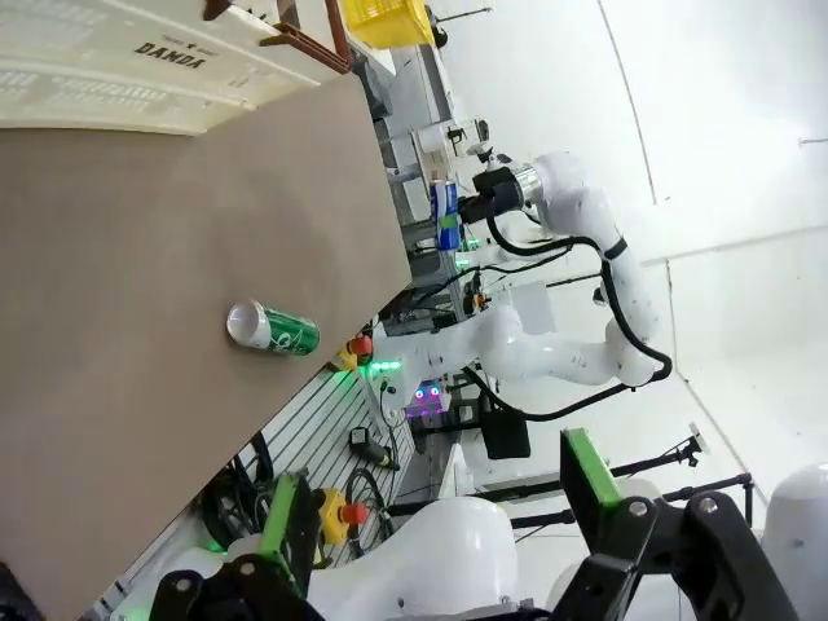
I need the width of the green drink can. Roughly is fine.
about 5 centimeters

